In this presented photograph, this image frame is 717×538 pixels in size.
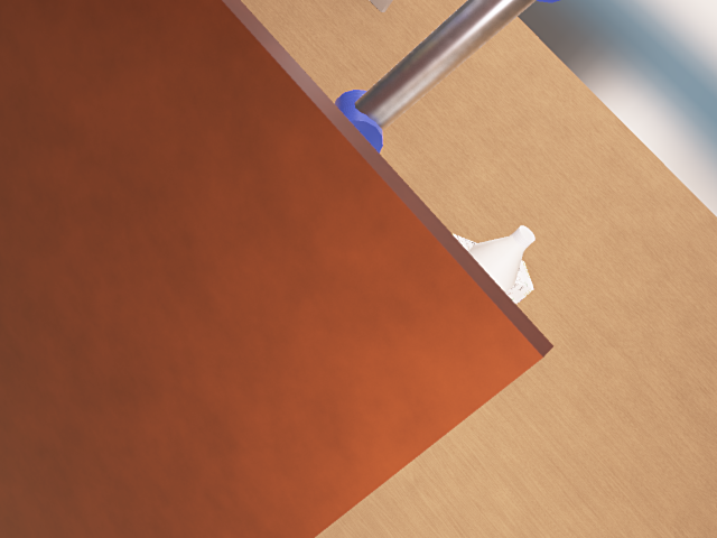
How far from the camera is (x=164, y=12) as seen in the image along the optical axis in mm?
583

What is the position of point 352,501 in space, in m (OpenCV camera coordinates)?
(-0.005, 0.192, 0.625)

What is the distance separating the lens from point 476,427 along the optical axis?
7.877ft

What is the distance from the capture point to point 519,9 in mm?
1206

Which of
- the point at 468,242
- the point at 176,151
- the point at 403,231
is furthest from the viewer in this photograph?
the point at 468,242

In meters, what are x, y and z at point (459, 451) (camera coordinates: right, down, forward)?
(0.307, 0.552, 2.290)

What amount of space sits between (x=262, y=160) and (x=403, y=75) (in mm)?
782

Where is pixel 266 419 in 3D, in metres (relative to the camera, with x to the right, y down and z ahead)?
(-0.080, 0.130, 0.654)

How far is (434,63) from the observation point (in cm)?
127.0

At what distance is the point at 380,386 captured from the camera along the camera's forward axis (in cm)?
57.2

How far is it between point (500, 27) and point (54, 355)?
0.850 metres

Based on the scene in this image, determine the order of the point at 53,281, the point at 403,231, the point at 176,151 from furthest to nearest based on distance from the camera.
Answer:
1. the point at 53,281
2. the point at 176,151
3. the point at 403,231

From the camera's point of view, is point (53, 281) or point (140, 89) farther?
point (53, 281)

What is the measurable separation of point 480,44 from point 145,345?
80.2 centimetres

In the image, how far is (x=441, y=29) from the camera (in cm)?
125.5

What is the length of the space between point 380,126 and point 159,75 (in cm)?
78.7

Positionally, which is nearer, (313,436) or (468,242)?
(313,436)

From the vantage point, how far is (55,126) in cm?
69.7

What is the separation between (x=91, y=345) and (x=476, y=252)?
60.8 centimetres

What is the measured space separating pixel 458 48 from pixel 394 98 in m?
0.139

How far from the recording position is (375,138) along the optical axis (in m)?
1.356

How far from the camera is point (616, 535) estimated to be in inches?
96.51
